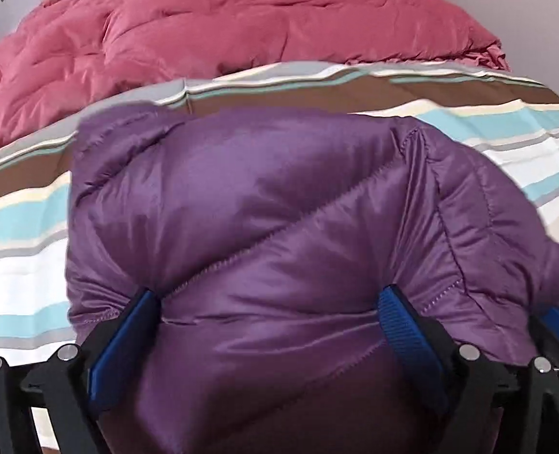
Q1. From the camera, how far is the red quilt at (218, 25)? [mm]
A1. Roughly 461mm.

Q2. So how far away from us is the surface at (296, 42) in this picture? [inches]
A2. Roughly 18.9in from the viewpoint.

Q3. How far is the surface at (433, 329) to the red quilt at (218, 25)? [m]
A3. Around 0.580m, point to point.

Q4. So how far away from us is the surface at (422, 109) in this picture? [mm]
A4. Depth: 319mm.

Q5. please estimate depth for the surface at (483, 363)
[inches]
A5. It's roughly 2.6in from the lens.

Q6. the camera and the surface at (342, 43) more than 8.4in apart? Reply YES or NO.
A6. YES

